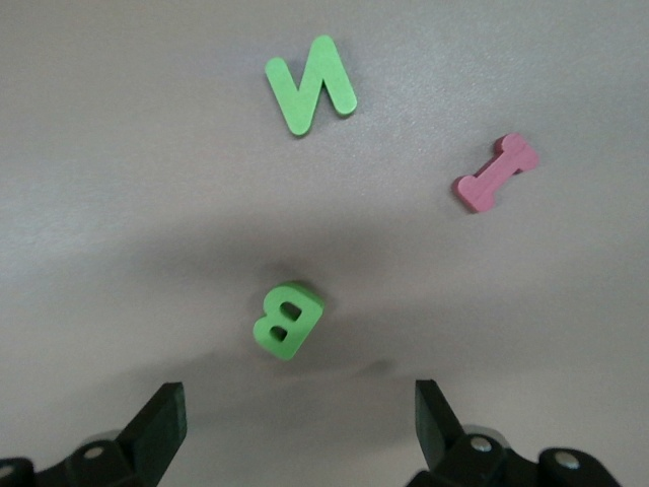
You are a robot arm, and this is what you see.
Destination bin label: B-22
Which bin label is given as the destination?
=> The destination bin label is B-22.
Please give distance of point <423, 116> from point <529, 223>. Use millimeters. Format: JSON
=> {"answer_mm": 65}
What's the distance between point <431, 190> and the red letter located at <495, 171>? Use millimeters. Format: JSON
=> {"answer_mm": 26}
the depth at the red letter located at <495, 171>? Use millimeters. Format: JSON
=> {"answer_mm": 156}
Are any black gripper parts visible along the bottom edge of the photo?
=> Yes, on both sides.
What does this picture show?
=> Three colourful letter shapes, two green and one pink, are spread out on a grey surface in front of a black two-jawed gripper.
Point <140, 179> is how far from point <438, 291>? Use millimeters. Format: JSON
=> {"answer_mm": 140}
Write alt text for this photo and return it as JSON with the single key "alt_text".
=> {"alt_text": "Two green letters and a pink letter lying on a plain grey surface, with black gripper jaws at the bottom edge"}
